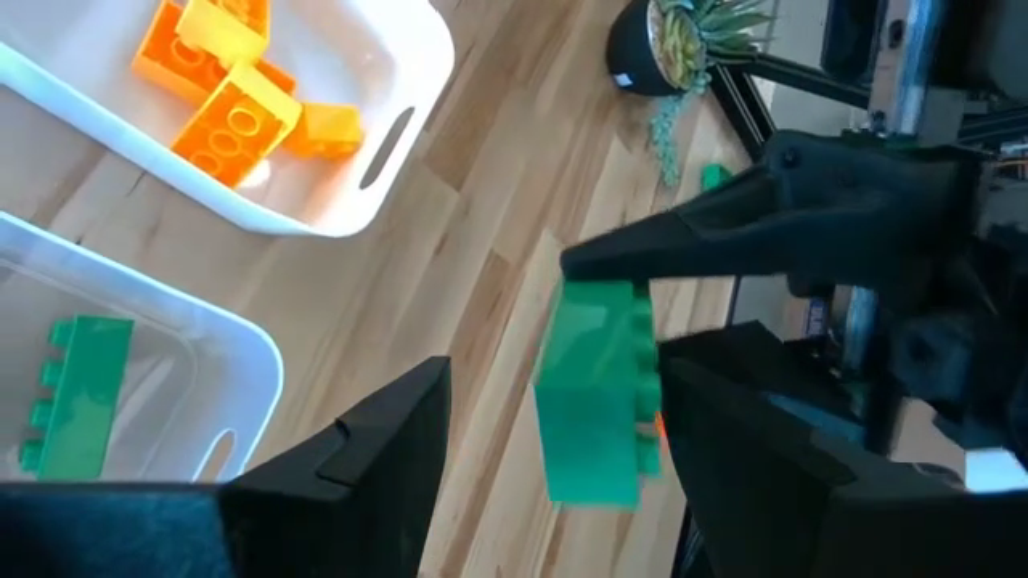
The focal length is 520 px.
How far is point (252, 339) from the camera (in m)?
0.215
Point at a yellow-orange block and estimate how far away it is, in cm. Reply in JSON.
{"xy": [244, 121], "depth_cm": 23.3}
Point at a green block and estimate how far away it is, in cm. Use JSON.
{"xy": [598, 379], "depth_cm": 10.2}
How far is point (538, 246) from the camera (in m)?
0.445
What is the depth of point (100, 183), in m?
0.236
